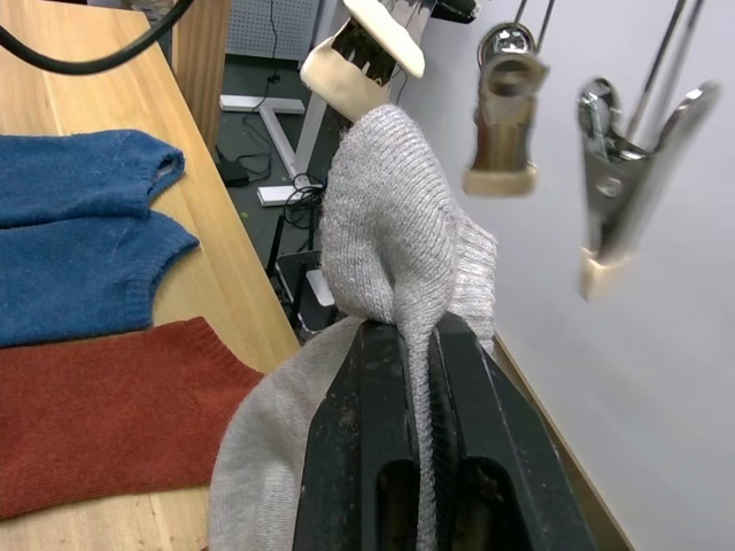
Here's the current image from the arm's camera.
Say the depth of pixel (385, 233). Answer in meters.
0.083 meters.
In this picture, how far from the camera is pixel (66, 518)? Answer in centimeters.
19.5 centimeters.
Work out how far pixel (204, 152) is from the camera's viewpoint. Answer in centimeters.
37.6 centimeters.
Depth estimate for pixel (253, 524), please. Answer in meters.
0.115 meters.
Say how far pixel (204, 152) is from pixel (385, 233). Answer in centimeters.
33.8 centimeters.
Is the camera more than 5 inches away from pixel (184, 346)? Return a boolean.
True
